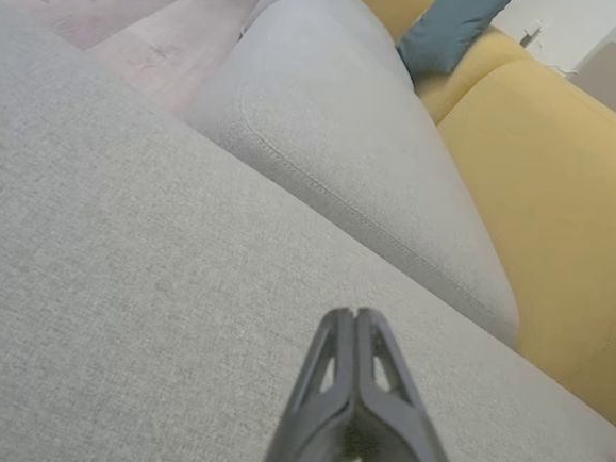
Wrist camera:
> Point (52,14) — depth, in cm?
125.6 centimeters
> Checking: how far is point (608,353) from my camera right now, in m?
0.703 meters
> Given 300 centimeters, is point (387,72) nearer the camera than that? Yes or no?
yes
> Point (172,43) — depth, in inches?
63.1 inches
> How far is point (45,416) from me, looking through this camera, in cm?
18.3 centimeters
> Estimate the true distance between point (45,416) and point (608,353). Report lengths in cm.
74.6 centimeters
